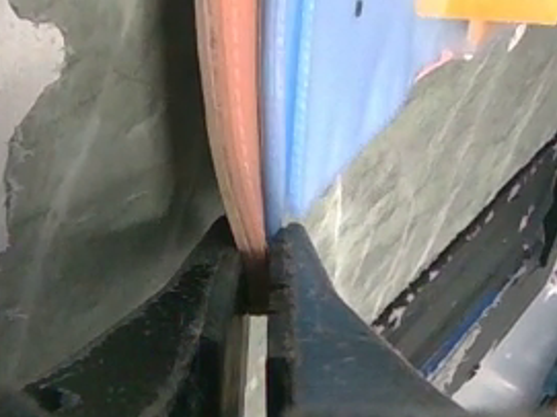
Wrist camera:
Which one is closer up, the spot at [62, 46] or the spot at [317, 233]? the spot at [62, 46]
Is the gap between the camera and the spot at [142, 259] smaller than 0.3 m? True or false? true
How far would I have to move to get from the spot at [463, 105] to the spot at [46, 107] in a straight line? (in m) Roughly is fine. approx. 0.15 m
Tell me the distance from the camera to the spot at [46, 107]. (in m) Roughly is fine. approx. 0.11 m
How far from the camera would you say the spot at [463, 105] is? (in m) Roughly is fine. approx. 0.23 m
